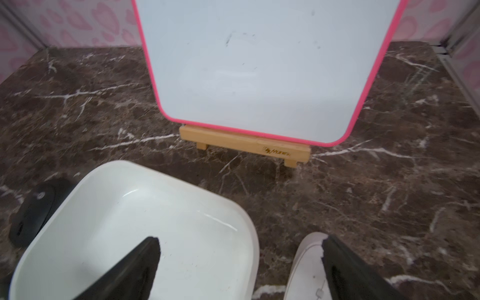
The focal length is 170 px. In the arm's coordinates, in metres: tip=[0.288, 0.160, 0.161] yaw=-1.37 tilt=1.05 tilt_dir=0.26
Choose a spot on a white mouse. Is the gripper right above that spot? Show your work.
White mouse: at (306, 267)
Going straight down, the gripper lands at: (248, 256)
Error right in the image: about 0.063 m
Error up in the image: about -0.009 m
Image right, in the arm's axes = (cos(yaw), sin(yaw)) = (cos(-1.37), sin(-1.37)) = (0.199, -0.980)
Image up, in the arm's axes = (-sin(yaw), cos(yaw)) = (0.980, 0.199)
Move = error right * image right + error up * image up = 0.063 * (0.199, -0.980) + (-0.009) * (0.980, 0.199) = (0.004, -0.064) m
Goal = tip + move = (0.288, 0.160) + (0.004, -0.064) = (0.292, 0.096) m
Distance to move = sqrt(0.004^2 + (-0.064)^2) = 0.064 m
Lined up (within 0.02 m)? 0.064 >= 0.02, so no
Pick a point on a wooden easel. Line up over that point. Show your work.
Wooden easel: at (244, 145)
Going straight down, the gripper lands at: (248, 256)
Error right in the image: about -0.002 m
Error up in the image: about 0.127 m
Image right, in the arm's axes = (cos(yaw), sin(yaw)) = (cos(-1.37), sin(-1.37)) = (0.199, -0.980)
Image up, in the arm's axes = (-sin(yaw), cos(yaw)) = (0.980, 0.199)
Move = error right * image right + error up * image up = -0.002 * (0.199, -0.980) + 0.127 * (0.980, 0.199) = (0.124, 0.027) m
Goal = tip + move = (0.288, 0.160) + (0.124, 0.027) = (0.412, 0.187) m
Distance to move = sqrt(0.124^2 + 0.027^2) = 0.127 m
Lined up before moving (within 0.02 m)? 0.127 >= 0.02, so no
